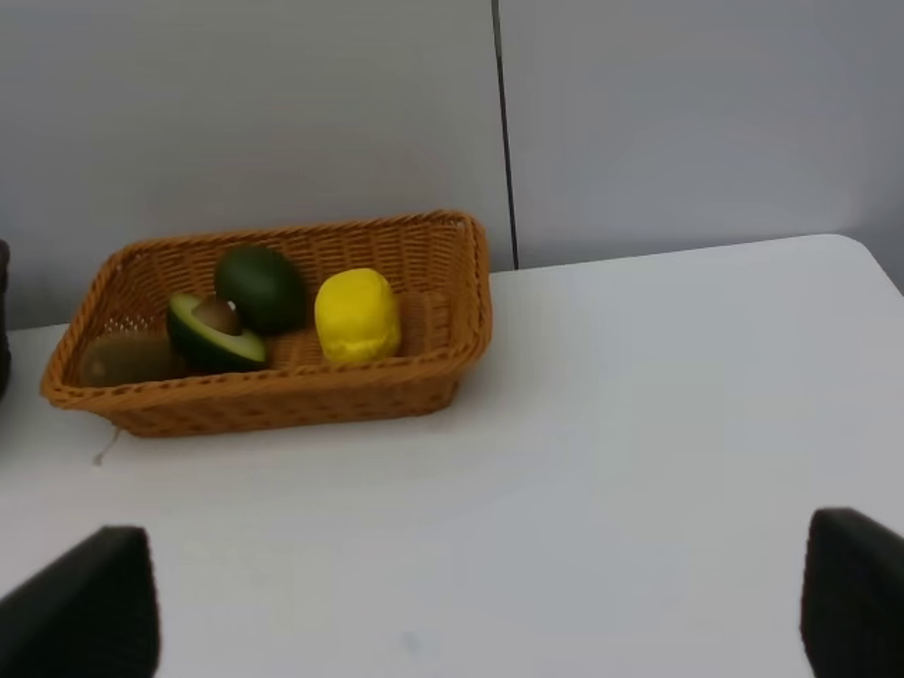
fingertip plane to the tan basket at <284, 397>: 15.6in
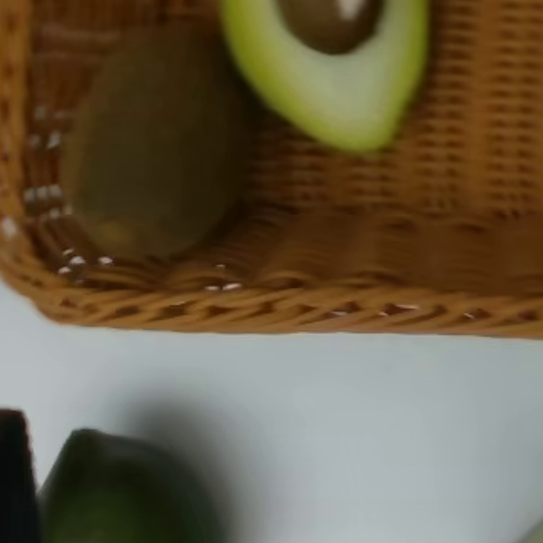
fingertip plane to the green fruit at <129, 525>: 5.6in
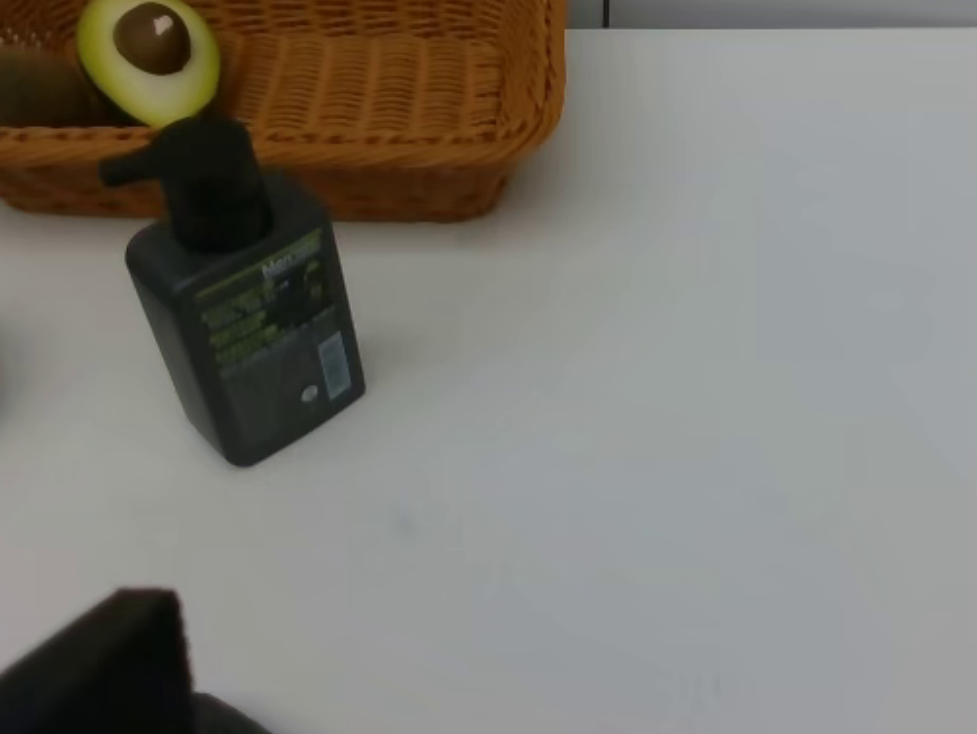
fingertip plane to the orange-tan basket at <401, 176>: 15.9in
